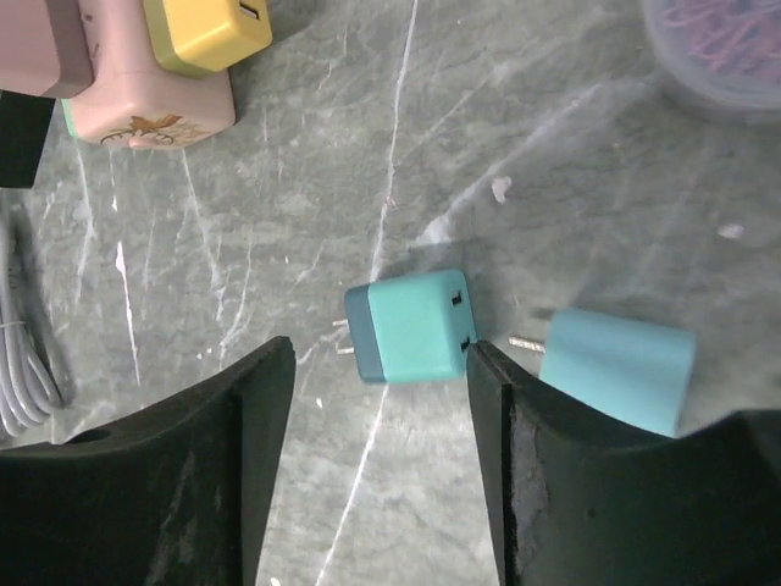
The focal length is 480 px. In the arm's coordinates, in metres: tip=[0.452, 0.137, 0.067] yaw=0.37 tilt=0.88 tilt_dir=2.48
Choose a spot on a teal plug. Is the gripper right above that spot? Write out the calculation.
Teal plug: at (409, 326)
Spot straight below the gripper: (437, 323)
Error right in the picture ≈ -0.012 m
Error up in the picture ≈ -0.003 m
Picture right, in the arm's axes = (cos(yaw), sin(yaw)) = (cos(0.37), sin(0.37)) = (0.932, 0.362)
Picture up, in the arm's axes = (-sin(yaw), cos(yaw)) = (-0.362, 0.932)
Move = error right × picture right + error up × picture up = -0.012 × (0.932, 0.362) + (-0.003) × (-0.362, 0.932) = (-0.010, -0.007) m
Target = tip + move = (0.452, 0.137) + (-0.010, -0.007) = (0.442, 0.130) m
Length of the move = √((-0.010)² + (-0.007)²) = 0.012 m
Lined up (within 0.02 m)? 0.012 < 0.02, so yes
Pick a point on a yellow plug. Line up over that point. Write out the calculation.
Yellow plug: at (210, 32)
Spot straight below the gripper: (437, 323)
Error right in the picture ≈ -0.088 m
Error up in the picture ≈ 0.109 m
Picture right, in the arm's axes = (cos(yaw), sin(yaw)) = (cos(0.37), sin(0.37)) = (0.932, 0.362)
Picture up, in the arm's axes = (-sin(yaw), cos(yaw)) = (-0.362, 0.932)
Move = error right × picture right + error up × picture up = -0.088 × (0.932, 0.362) + 0.109 × (-0.362, 0.932) = (-0.121, 0.070) m
Target = tip + move = (0.452, 0.137) + (-0.121, 0.070) = (0.331, 0.207) m
Length of the move = √((-0.121)² + 0.070²) = 0.140 m
Lined up already (within 0.02 m)? 0.140 ≥ 0.02, so no
